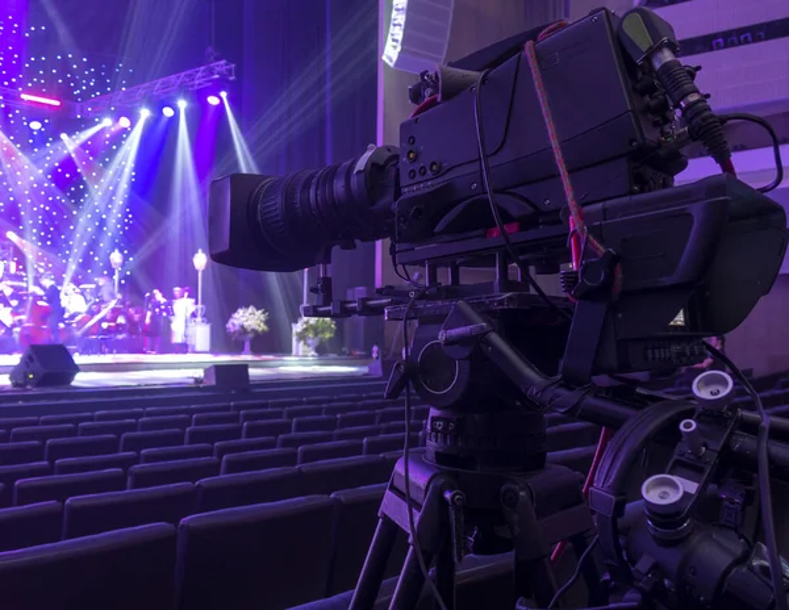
| depth of the seat backrest @ (128, 509) (m) | 3.15 |
